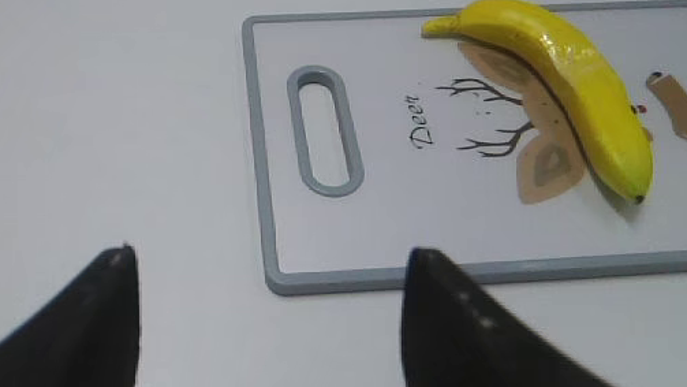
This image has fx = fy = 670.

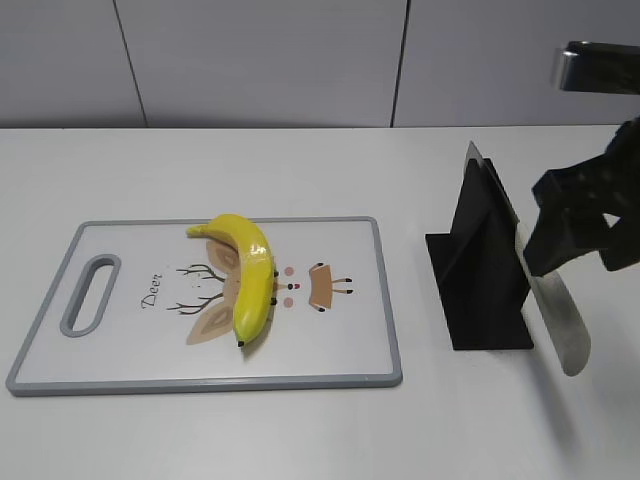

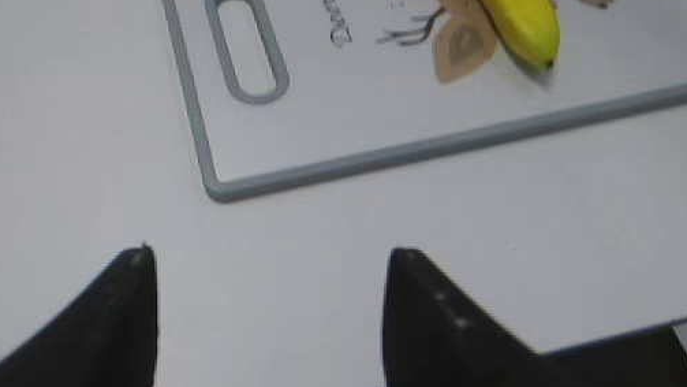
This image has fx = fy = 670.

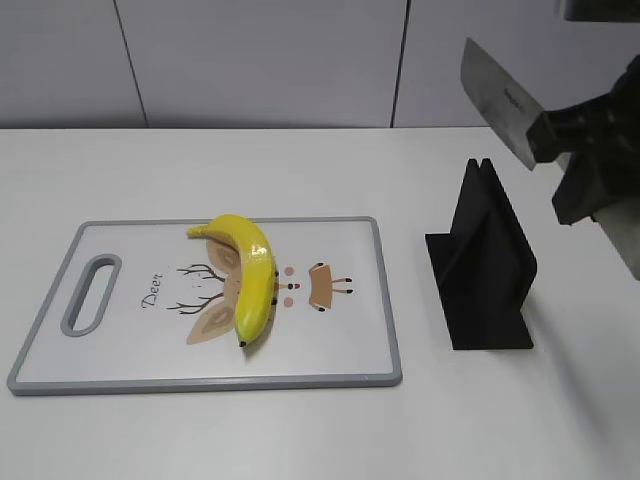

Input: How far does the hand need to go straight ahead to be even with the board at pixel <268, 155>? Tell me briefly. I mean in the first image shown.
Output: 29.7 centimeters ahead.
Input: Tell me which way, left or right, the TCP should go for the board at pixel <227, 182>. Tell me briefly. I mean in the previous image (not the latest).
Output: Left!
